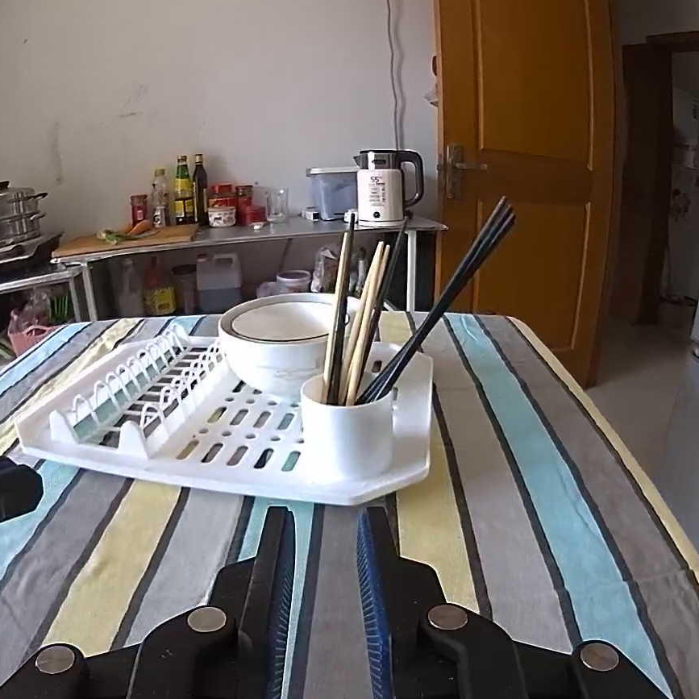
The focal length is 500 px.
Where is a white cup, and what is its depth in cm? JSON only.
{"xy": [349, 441], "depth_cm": 34.5}
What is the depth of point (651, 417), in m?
1.80
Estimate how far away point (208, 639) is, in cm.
7.4
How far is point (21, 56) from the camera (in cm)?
128.9
